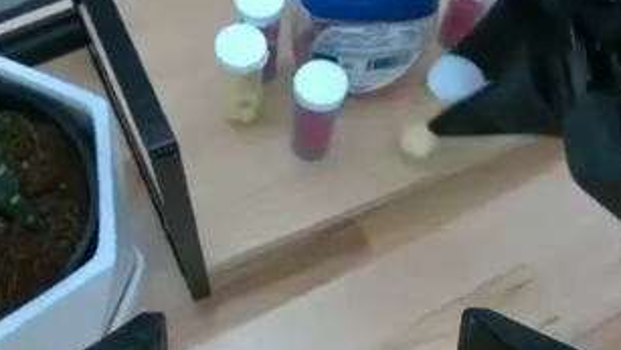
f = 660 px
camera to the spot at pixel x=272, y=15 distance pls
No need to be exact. around 35 centimeters
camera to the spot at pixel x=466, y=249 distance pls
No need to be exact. around 42 centimeters
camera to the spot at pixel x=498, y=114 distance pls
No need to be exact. around 32 centimeters
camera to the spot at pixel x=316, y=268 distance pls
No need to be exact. around 40 centimeters
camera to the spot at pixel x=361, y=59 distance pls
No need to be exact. around 36 centimeters
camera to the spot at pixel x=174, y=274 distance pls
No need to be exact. around 39 centimeters
